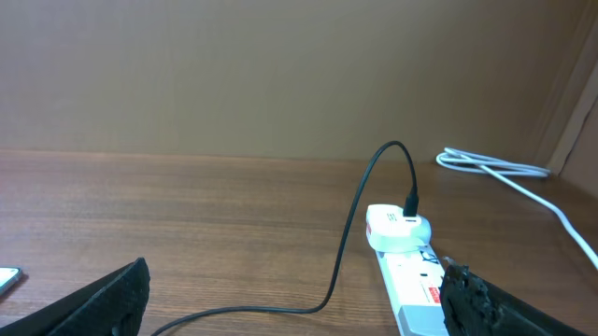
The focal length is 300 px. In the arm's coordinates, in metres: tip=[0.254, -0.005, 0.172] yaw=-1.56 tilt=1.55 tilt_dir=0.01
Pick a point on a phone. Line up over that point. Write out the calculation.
Phone: pixel (15, 273)
Where the gripper would land: below the picture
Error right in the picture ~ -0.292 m
Error up in the picture ~ 0.167 m
Picture right, in the arm's axes = (cos(yaw), sin(yaw)) = (cos(-1.56), sin(-1.56)) = (0.011, -1.000)
Picture up, in the arm's axes = (-sin(yaw), cos(yaw)) = (1.000, 0.011)
Move = error right * picture right + error up * picture up = -0.292 * (0.011, -1.000) + 0.167 * (1.000, 0.011) = (0.164, 0.294) m
Target = tip + move = (0.254, -0.005) + (0.164, 0.294) = (0.418, 0.289) m
Distance to move = sqrt(0.164**2 + 0.294**2) = 0.337 m
Lined up to begin with (within 0.02 m)? 0.337 >= 0.02, so no
